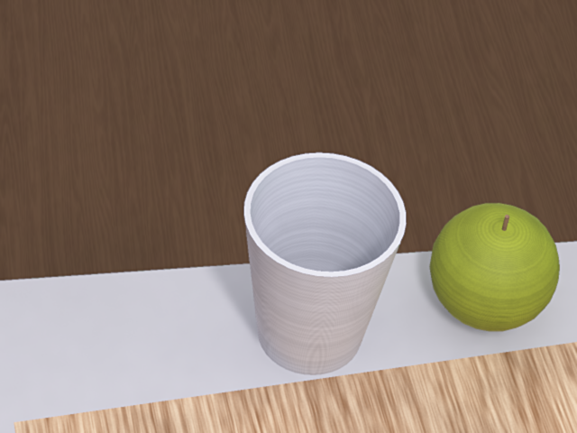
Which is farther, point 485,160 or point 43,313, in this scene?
point 485,160

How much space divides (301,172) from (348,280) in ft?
0.250

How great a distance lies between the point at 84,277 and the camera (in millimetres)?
961

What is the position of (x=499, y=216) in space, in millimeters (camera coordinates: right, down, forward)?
(112, 0, 926)

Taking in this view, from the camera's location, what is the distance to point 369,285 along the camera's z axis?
0.866 metres

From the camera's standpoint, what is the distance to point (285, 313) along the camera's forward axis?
88.3 cm

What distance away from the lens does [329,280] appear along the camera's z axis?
0.848 metres

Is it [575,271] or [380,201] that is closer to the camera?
[380,201]

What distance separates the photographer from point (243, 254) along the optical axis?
6.749 ft

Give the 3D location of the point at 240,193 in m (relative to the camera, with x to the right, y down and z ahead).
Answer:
(-0.059, -0.028, 2.119)

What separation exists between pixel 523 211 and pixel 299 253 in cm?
12.2

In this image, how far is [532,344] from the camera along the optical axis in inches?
37.49

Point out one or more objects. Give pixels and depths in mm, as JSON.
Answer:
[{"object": "cup", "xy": [319, 234], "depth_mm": 932}]

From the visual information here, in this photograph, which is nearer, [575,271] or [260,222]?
[260,222]

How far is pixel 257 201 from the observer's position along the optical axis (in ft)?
2.905

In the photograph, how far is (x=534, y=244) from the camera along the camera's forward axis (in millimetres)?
918

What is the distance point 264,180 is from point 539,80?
1.446 m

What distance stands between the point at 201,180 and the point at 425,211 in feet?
0.906
